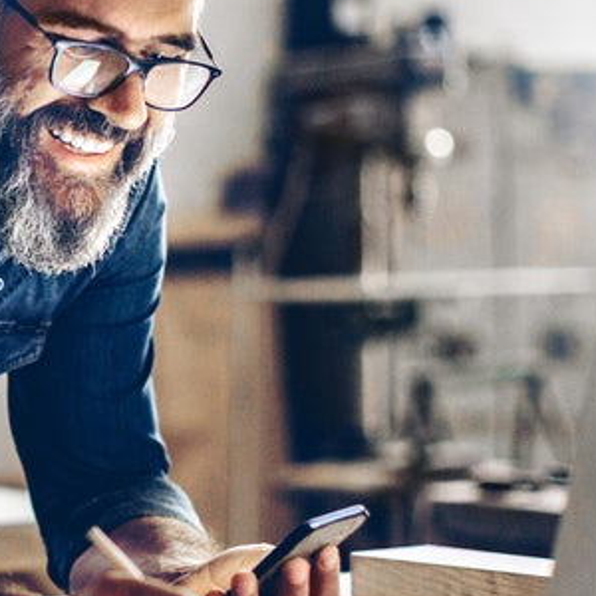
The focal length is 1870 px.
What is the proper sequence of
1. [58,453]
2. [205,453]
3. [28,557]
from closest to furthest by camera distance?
[58,453] < [28,557] < [205,453]

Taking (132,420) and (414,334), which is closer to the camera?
(132,420)

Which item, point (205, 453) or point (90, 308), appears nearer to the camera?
point (90, 308)

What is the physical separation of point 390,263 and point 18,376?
3.88 m

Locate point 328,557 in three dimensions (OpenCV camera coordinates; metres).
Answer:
(0.02, 0.19, 1.34)

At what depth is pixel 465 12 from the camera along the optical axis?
657cm

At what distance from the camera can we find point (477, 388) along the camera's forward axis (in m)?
6.46

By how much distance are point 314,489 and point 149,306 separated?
160 inches

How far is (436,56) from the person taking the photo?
5.66 metres

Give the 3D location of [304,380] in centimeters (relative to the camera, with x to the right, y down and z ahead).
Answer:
(2, 27, 611)

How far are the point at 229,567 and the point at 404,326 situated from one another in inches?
175

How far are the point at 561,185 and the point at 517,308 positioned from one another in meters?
0.48

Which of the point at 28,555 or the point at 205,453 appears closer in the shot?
the point at 28,555

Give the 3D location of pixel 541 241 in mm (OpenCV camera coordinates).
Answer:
(859, -199, 6621)

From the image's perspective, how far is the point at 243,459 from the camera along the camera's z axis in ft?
19.1

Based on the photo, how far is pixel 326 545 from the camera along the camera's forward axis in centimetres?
136

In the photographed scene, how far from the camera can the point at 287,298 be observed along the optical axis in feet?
19.5

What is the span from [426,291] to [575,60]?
133 cm

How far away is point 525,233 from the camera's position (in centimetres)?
659

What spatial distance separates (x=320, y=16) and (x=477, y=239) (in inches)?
38.6

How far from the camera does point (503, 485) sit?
2047 mm

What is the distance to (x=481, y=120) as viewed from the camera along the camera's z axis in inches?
252

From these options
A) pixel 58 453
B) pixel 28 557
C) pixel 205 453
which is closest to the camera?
pixel 58 453
